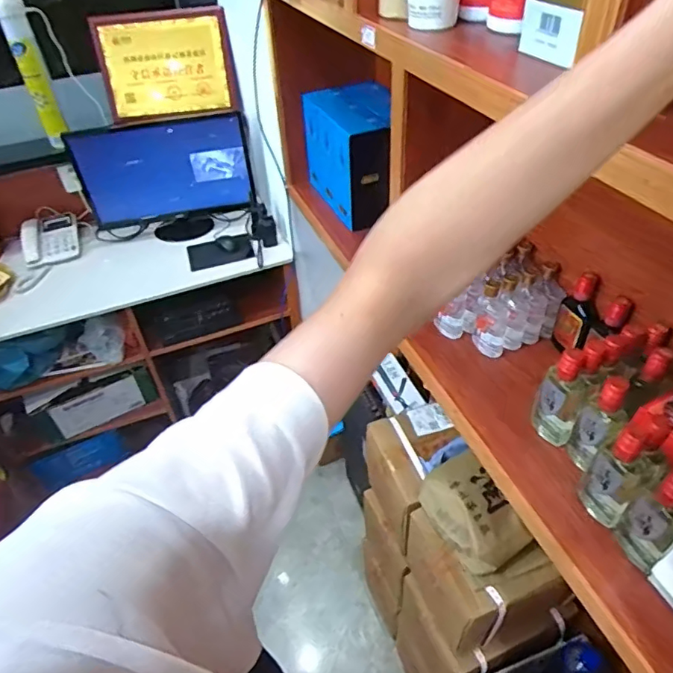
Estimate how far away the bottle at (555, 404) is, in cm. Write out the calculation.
Edges: (579, 349), (543, 440)
Physical size across the view ≈ 13.8 cm
Apparent size = √((579 - 543)² + (440 - 349)²) = 98 px
Focal length ≈ 530 px
Distance = focal length · physical size / apparent size = 530 · 13.8 / 98 = 74.6 cm
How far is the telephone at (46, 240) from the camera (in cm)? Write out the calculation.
Edges: (20, 244), (79, 234)
Physical size across the view ≈ 19.0 cm
Apparent size = √((79 - 20)² + (244 - 234)²) = 60 px
Distance = focal length · physical size / apparent size = 530 · 19.0 / 60 = 167.8 cm
